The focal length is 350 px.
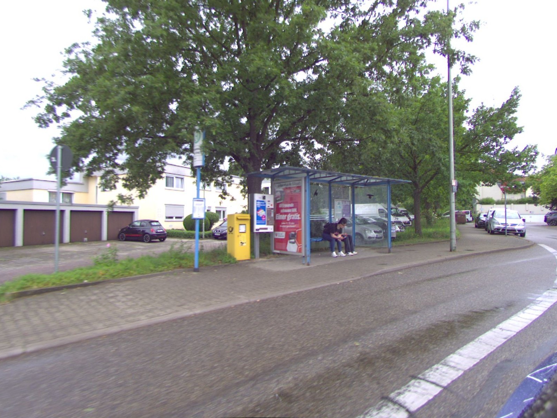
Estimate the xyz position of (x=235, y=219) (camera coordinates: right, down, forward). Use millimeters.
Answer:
(-1148, 276, 9099)

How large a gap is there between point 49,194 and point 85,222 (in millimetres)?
11018

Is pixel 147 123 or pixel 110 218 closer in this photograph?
pixel 147 123

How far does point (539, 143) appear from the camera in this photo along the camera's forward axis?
16.5 m

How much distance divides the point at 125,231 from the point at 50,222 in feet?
15.1

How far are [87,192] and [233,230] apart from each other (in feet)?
97.0

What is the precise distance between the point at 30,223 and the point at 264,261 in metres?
17.2

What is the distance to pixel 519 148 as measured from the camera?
15.5m

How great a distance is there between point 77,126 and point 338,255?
8.65 metres

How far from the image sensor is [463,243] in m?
14.4

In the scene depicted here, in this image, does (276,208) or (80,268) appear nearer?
(80,268)

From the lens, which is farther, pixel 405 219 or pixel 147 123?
pixel 405 219

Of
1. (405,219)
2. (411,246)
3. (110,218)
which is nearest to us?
(411,246)

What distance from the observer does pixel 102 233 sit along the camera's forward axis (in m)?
23.5

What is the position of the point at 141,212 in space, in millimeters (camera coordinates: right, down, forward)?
(-11609, 282, 28764)

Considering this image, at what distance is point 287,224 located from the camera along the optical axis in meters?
9.64

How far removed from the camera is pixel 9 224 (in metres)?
18.4

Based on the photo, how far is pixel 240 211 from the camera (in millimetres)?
9315

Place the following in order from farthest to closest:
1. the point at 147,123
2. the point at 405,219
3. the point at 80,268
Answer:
the point at 405,219 → the point at 147,123 → the point at 80,268

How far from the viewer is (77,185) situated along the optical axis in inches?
1256

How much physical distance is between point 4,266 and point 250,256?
10211 millimetres

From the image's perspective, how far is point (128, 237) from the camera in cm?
2340

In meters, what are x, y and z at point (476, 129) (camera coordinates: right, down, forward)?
(8.60, -3.33, 15.53)
